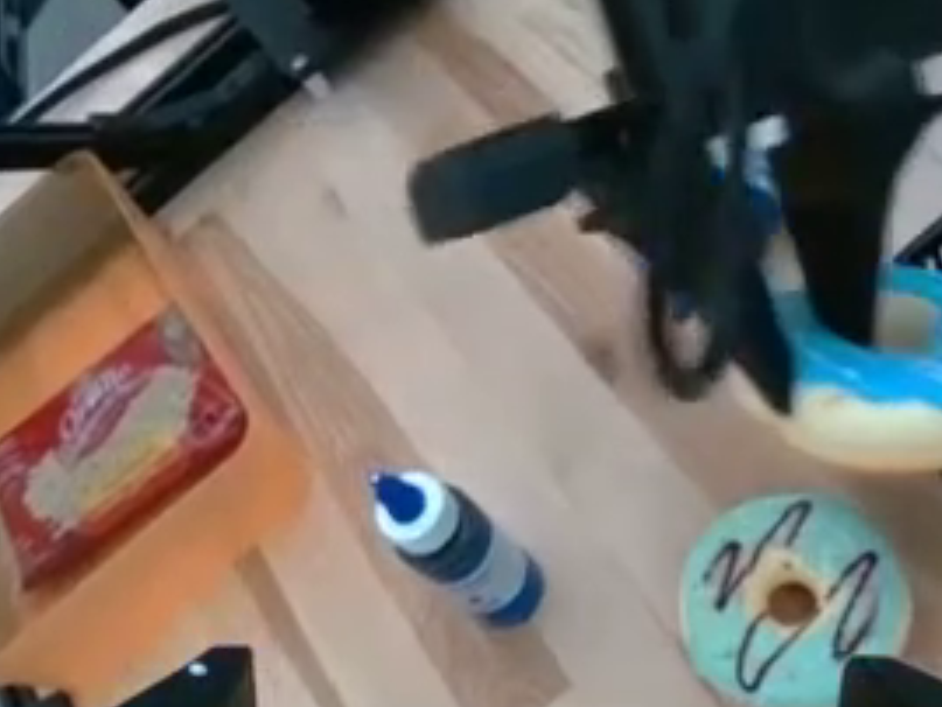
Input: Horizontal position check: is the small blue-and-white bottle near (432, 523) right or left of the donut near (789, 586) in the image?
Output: left
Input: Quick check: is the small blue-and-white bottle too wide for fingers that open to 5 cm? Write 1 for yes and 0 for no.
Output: 0
